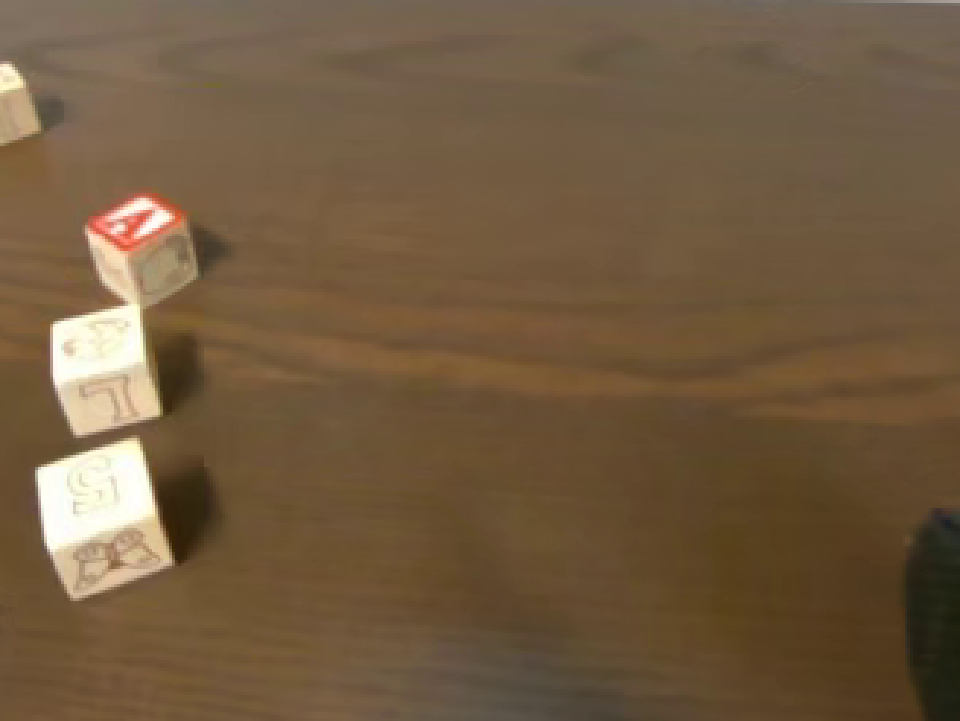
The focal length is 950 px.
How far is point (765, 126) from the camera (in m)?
0.467
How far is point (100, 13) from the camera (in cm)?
60.6
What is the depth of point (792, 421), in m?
0.319
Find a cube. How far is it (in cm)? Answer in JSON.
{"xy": [103, 532], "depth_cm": 26.1}
